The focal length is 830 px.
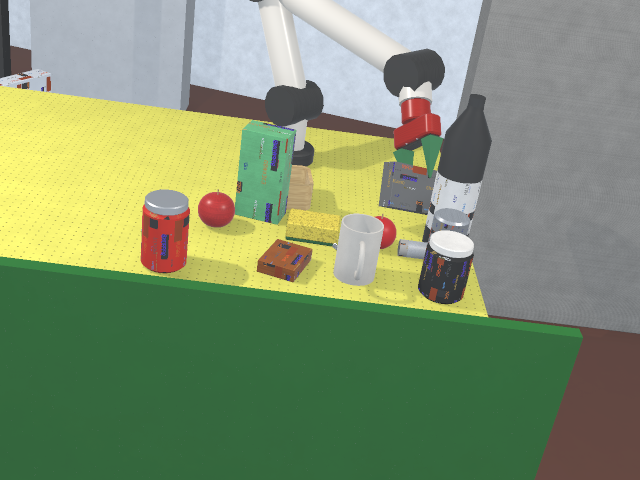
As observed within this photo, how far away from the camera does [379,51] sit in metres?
1.749

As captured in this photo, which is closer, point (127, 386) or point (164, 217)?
point (127, 386)

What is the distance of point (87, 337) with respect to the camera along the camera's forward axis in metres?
1.038

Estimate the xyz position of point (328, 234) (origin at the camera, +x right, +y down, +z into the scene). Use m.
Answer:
(0.016, -0.011, 1.581)

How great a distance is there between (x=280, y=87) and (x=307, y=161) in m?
0.184

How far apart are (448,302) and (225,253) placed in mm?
412

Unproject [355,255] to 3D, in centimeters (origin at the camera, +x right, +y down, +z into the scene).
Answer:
(6.2, 2.7, 144.8)

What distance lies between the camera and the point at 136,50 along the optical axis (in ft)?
13.552

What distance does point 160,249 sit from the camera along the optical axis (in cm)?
139.7

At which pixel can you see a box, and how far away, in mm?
[264,171], 1599 mm

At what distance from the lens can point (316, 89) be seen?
187.6cm

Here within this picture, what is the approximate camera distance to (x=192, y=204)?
5.486ft

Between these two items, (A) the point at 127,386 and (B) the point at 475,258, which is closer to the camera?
(A) the point at 127,386

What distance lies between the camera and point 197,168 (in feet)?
6.005

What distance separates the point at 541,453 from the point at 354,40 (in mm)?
989

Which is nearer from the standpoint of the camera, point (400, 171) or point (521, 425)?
point (521, 425)

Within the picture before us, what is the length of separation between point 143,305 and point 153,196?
41.6 centimetres

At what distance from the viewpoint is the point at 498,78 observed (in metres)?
2.625
